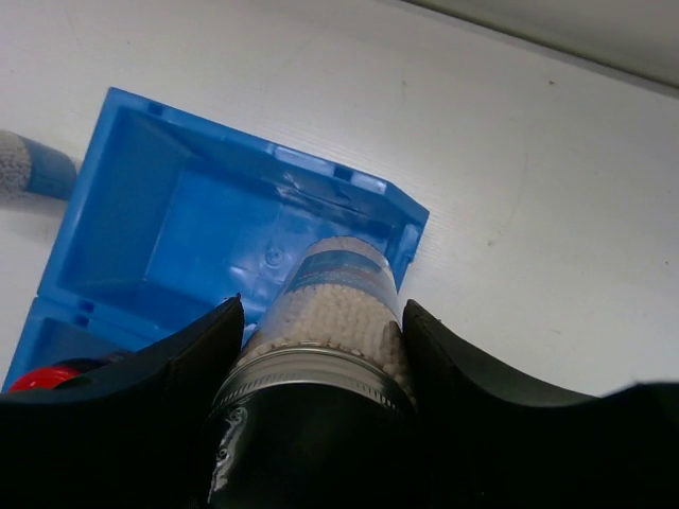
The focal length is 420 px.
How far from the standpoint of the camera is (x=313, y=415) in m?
0.096

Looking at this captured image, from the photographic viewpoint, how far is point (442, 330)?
113mm

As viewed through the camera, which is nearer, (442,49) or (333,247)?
(333,247)

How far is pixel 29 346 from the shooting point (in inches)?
11.00

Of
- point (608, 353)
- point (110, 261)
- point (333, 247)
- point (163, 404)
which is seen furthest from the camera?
point (608, 353)

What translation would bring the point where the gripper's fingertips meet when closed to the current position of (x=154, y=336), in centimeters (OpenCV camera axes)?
(-11.7, 3.4, 12.7)

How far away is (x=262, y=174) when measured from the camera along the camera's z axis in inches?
13.95

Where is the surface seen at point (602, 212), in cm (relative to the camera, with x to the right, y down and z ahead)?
(23.5, -4.3, 36.8)

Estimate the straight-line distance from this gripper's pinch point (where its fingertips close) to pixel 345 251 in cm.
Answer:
5.3

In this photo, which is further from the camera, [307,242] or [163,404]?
[307,242]

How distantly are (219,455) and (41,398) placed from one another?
0.152 ft

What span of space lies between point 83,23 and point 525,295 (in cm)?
49.2

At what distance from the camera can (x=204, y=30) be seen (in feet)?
1.289

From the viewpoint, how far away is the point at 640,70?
1.236ft

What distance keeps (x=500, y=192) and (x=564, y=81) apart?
11.8cm

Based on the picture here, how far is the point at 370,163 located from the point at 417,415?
0.304 meters

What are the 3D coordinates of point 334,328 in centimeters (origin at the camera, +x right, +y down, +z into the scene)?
(-0.1, 2.0, 12.2)

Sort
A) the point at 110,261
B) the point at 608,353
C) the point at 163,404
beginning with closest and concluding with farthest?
1. the point at 163,404
2. the point at 110,261
3. the point at 608,353

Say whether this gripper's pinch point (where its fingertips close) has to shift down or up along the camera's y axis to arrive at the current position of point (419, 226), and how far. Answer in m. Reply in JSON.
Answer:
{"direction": "up", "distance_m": 0.043}

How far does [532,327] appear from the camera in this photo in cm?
36.9

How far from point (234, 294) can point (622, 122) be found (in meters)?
0.384

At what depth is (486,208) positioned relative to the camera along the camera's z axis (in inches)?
14.74

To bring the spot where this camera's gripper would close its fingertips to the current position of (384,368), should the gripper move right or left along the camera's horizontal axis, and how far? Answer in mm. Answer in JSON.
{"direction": "right", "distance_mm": 18}

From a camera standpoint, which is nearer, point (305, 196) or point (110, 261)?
point (110, 261)

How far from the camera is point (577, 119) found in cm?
37.2

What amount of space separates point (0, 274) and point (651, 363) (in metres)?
0.609

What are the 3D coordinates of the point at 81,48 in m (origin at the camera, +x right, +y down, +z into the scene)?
(-0.251, -0.206, 0.398)
